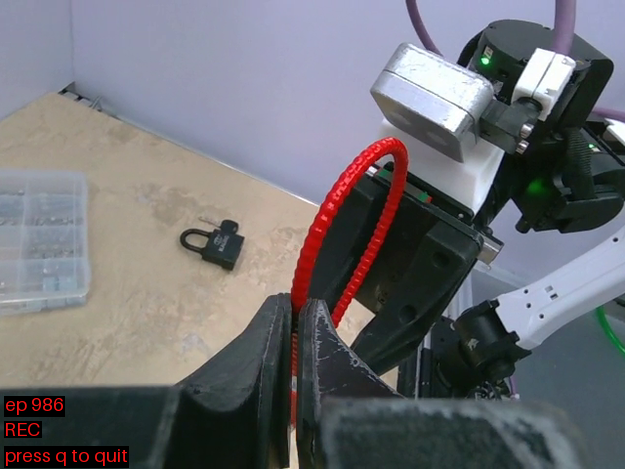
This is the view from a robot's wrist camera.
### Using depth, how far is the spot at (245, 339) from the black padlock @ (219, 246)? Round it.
53 centimetres

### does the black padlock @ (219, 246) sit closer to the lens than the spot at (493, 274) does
Yes

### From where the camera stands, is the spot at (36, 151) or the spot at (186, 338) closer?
The spot at (186, 338)

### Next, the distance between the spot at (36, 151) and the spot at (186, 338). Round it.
38 centimetres

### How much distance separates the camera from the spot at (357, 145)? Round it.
74 centimetres

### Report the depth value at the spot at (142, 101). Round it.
79 centimetres

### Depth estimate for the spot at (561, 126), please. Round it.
24 centimetres

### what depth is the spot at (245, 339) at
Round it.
10 centimetres

